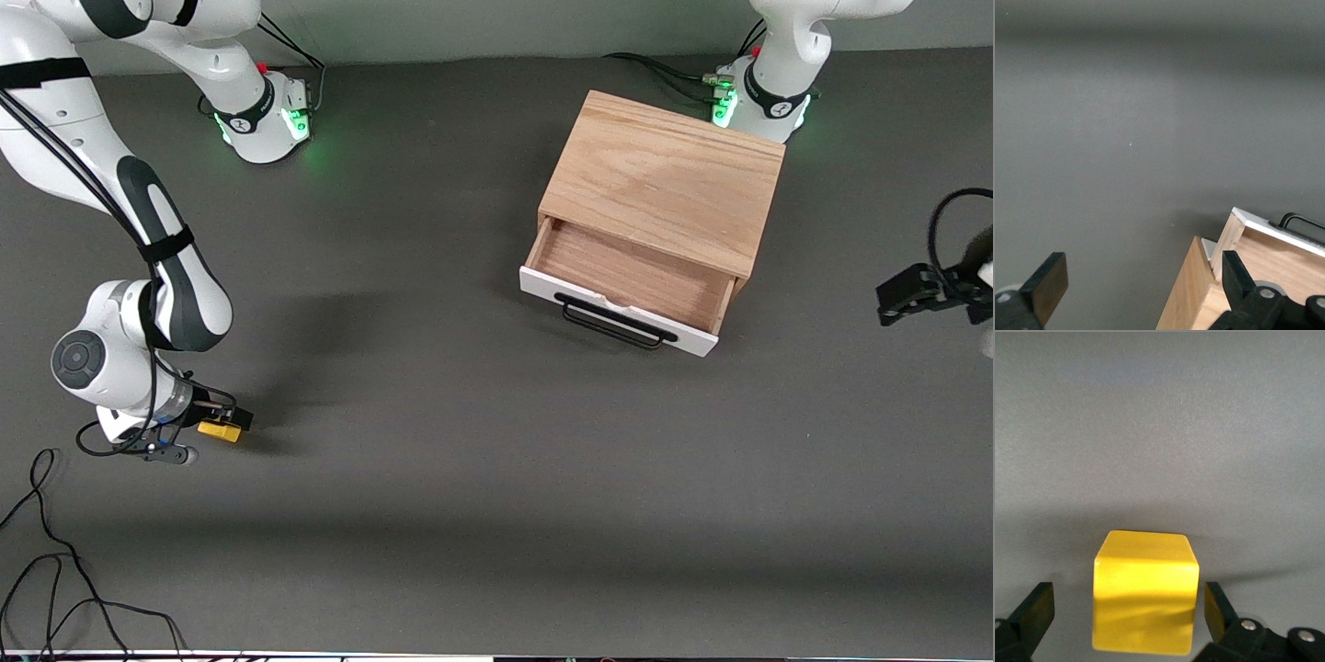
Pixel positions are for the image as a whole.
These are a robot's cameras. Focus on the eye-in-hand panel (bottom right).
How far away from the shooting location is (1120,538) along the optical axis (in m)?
0.15

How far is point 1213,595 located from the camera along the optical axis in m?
0.14

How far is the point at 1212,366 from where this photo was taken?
159mm

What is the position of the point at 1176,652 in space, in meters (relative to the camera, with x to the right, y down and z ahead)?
(0.008, 0.074, 0.126)

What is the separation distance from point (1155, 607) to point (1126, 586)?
0.055ft

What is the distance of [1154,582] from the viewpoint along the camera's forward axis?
0.12 metres

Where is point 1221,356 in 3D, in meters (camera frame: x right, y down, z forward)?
(0.035, -0.082, 0.158)

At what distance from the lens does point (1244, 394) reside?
0.16 metres

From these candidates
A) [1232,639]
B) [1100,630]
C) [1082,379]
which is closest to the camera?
[1232,639]

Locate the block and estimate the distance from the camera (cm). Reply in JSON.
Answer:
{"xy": [1145, 590], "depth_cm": 12.0}

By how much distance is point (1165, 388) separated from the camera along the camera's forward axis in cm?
15.9

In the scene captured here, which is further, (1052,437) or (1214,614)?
(1052,437)

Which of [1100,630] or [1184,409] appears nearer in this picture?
[1100,630]

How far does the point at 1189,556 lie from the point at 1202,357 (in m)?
0.12

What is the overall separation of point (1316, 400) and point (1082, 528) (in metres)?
0.16

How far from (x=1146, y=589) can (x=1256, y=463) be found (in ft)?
0.34

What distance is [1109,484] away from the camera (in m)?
0.17

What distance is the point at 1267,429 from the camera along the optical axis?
0.543 feet
